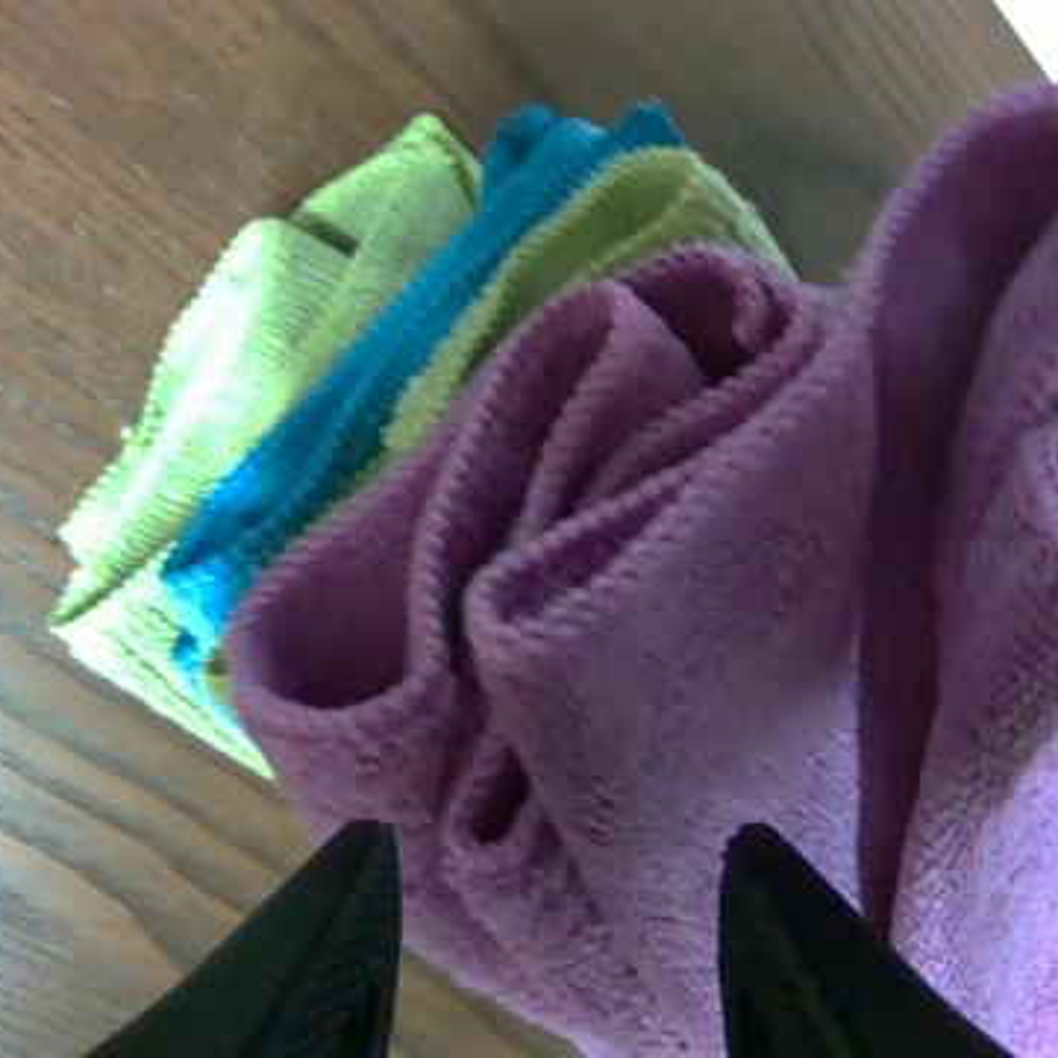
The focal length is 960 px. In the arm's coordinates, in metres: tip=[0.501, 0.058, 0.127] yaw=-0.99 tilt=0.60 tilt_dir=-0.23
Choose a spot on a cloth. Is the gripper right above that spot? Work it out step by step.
Cloth: pixel (312, 268)
Spot straight below the gripper: (508, 841)
Error right in the image ≈ -0.001 m
Error up in the image ≈ 0.077 m
Image right, in the arm's axes = (cos(yaw), sin(yaw)) = (cos(-0.99), sin(-0.99)) = (0.549, -0.836)
Image up, in the arm's axes = (-sin(yaw), cos(yaw)) = (0.836, 0.549)
Move = error right × image right + error up × image up = -0.001 × (0.549, -0.836) + 0.077 × (0.836, 0.549) = (0.064, 0.043) m
New position = tip + move = (0.501, 0.058) + (0.064, 0.043) = (0.565, 0.101) m
Distance to move = √(0.064² + 0.043²) = 0.077 m
Lined up (within 0.02 m)? 0.077 ≥ 0.02, so no
